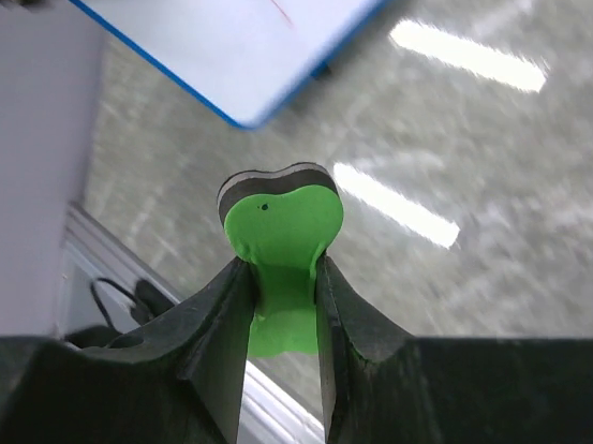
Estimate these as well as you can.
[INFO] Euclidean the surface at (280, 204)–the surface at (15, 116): 57.6 centimetres
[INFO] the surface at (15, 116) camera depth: 54.9 centimetres
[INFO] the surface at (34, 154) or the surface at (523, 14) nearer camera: The surface at (523, 14)
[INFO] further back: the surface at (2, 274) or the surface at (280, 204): The surface at (2, 274)
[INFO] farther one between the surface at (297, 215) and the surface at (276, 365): The surface at (276, 365)
